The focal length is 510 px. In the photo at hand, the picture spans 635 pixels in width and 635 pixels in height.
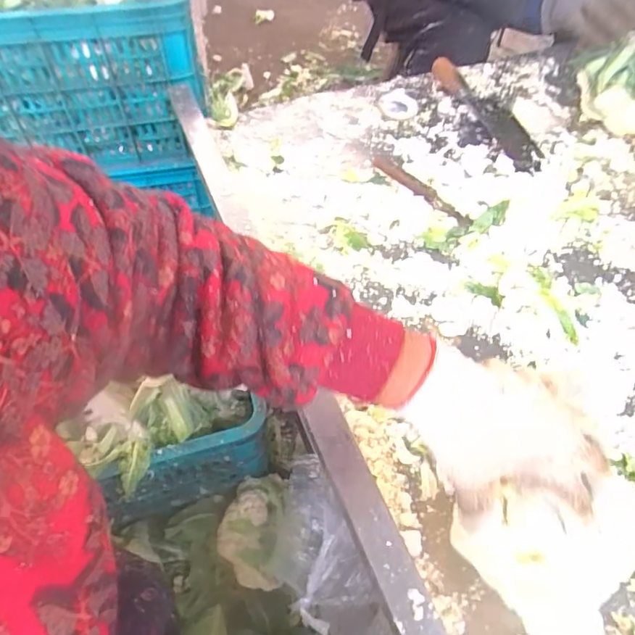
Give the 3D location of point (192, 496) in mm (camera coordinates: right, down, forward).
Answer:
(-184, 262, 749)

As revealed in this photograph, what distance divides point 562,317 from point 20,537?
0.58 meters

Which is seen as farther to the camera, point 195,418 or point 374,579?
point 195,418

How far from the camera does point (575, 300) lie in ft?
2.08

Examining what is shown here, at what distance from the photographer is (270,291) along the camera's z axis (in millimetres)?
332

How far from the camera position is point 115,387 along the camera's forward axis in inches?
25.14

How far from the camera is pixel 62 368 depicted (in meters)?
0.23

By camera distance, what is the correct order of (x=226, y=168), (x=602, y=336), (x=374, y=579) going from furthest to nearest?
(x=226, y=168), (x=602, y=336), (x=374, y=579)

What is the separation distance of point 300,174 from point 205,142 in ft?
0.46

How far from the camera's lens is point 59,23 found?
2.241 feet

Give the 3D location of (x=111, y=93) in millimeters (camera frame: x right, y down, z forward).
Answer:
(-314, -341, 779)

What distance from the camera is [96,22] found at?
2.285ft

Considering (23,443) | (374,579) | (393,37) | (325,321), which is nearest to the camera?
(23,443)

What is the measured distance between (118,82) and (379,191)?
1.401 ft

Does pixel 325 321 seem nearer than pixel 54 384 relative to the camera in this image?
No

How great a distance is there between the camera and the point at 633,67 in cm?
75.6

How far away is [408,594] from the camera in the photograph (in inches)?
14.72

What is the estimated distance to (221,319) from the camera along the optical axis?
0.33m

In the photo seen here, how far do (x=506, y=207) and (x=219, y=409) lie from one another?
1.589 feet

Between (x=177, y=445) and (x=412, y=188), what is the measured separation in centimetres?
46.4

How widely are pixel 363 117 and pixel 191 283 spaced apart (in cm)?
60.9

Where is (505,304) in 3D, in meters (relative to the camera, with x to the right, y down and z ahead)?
(0.229, -0.016, 0.620)

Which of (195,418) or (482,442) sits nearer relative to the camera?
(482,442)
